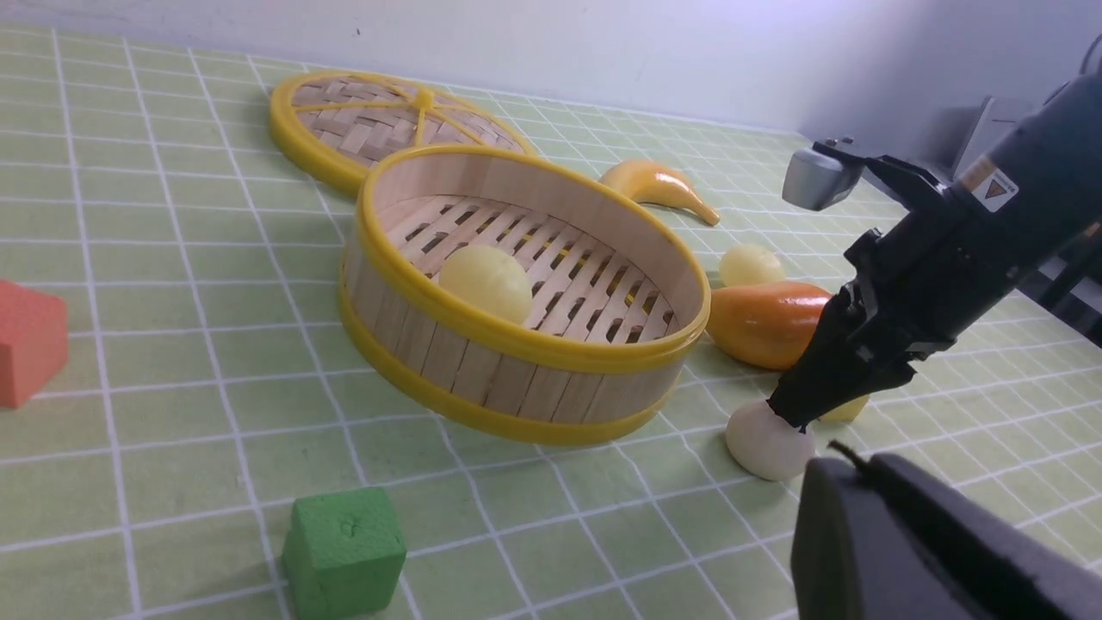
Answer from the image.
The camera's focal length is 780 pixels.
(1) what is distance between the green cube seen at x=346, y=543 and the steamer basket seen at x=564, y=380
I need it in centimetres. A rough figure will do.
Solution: 14
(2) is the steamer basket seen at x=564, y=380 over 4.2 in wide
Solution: Yes
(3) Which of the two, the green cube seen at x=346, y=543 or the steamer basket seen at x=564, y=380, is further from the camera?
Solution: steamer basket
